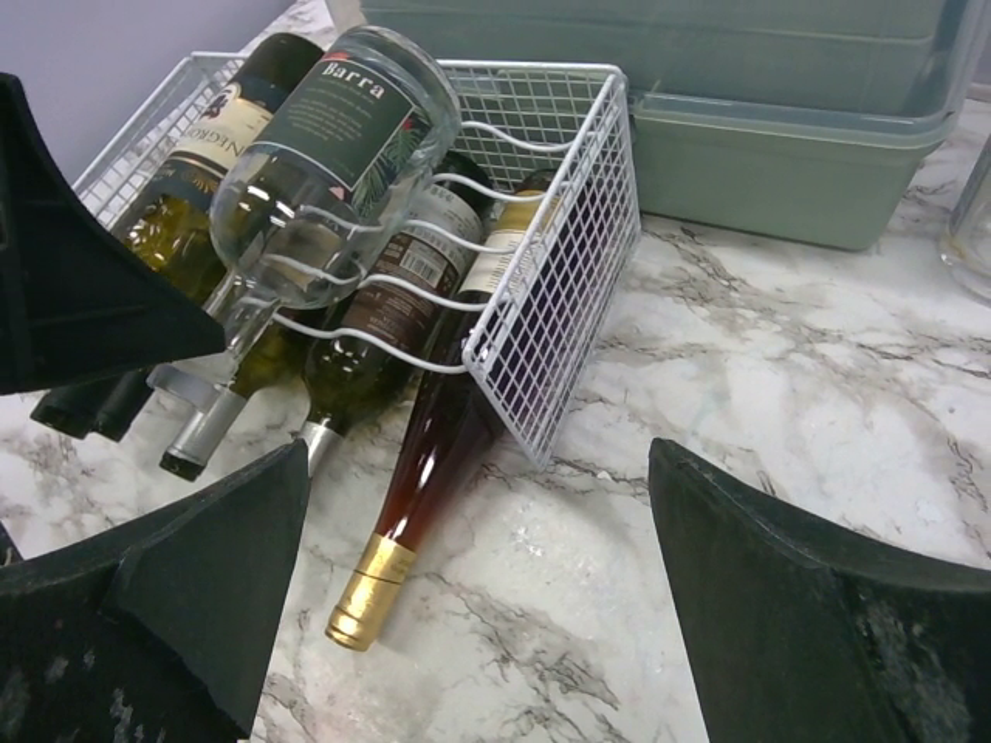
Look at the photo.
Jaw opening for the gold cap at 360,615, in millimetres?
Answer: 27 millimetres
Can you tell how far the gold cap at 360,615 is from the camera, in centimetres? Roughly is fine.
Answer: 34 centimetres
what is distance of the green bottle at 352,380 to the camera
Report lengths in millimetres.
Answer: 396 millimetres
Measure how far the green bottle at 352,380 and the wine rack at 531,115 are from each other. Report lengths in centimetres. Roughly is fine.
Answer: 21 centimetres
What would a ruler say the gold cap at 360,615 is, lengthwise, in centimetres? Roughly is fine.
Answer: 6 centimetres
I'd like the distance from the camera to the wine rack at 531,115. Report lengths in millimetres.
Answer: 394 millimetres
